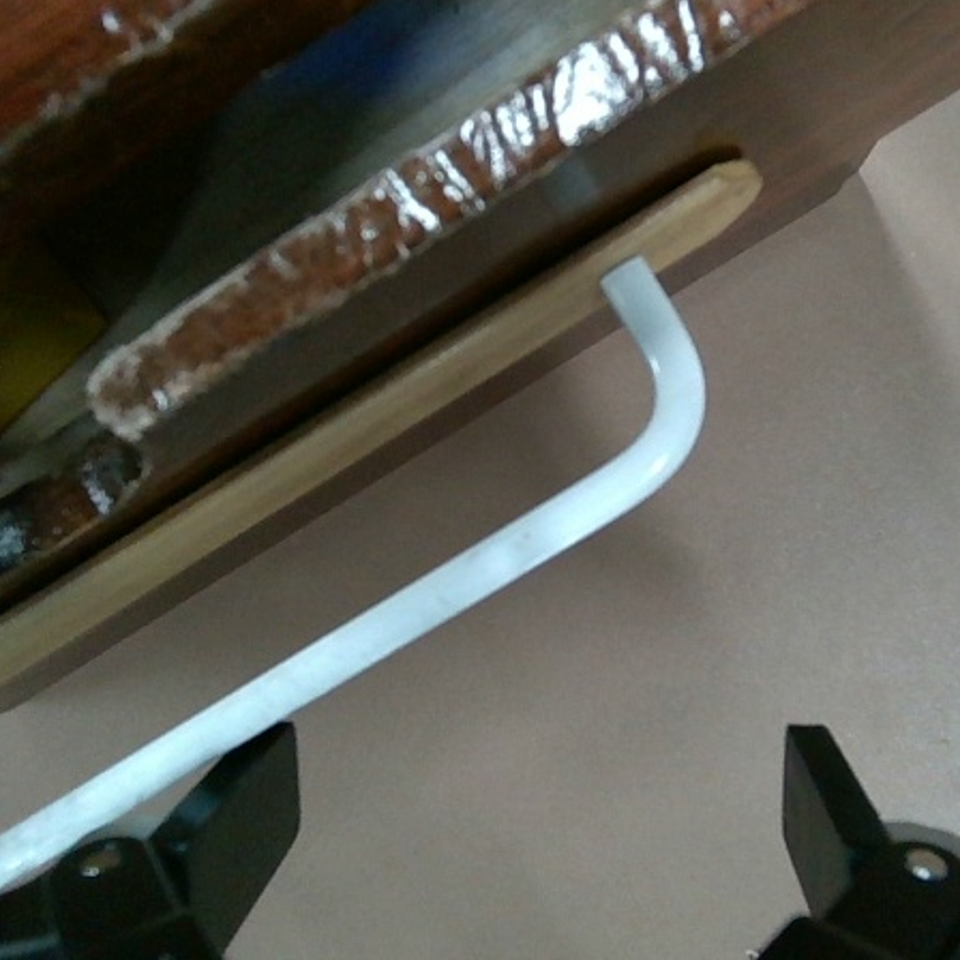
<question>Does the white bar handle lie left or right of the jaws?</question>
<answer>right</answer>
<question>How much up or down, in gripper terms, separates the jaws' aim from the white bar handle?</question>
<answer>up 0.060 m</answer>
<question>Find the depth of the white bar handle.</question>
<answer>about 0.123 m</answer>
